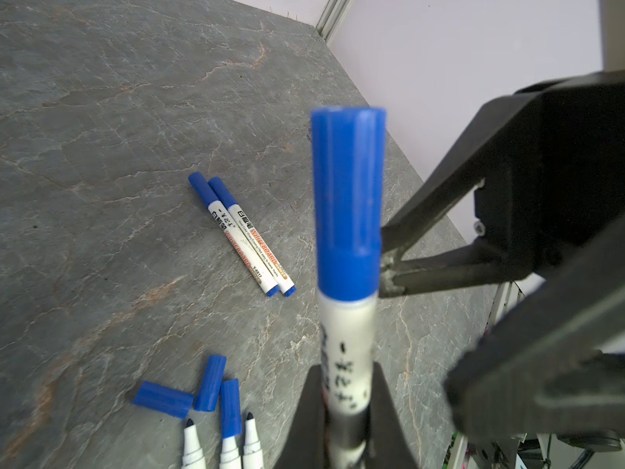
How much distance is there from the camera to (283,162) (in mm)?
360

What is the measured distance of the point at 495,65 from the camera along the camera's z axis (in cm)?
46.4

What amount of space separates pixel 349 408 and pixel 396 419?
1.2 cm

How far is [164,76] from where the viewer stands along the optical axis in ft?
1.06

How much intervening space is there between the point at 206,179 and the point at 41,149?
118mm

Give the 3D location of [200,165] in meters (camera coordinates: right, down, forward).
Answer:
(-0.117, -0.069, 0.294)

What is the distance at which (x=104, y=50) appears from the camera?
0.30m

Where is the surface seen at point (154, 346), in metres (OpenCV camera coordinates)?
(-0.113, 0.076, 0.206)

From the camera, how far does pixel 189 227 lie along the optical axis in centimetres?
25.8

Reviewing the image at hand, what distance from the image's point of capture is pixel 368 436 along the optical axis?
6.7 centimetres

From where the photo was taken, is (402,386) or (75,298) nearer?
(75,298)

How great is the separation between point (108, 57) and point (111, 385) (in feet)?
0.98

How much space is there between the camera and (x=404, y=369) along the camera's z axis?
0.30 metres

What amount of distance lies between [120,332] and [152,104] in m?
0.22

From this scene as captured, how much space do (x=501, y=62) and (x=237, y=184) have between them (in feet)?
1.73

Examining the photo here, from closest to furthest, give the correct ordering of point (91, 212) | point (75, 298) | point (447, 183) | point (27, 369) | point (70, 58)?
point (447, 183) < point (27, 369) < point (75, 298) < point (91, 212) < point (70, 58)

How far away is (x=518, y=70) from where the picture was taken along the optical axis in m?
0.44

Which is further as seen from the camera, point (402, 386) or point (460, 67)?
point (460, 67)

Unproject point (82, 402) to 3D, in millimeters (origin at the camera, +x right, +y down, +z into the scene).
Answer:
(-139, 95, 177)

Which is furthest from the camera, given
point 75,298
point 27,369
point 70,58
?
point 70,58

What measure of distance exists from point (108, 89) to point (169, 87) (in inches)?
2.32

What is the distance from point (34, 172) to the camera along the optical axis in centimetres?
22.0

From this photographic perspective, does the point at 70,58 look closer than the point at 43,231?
No
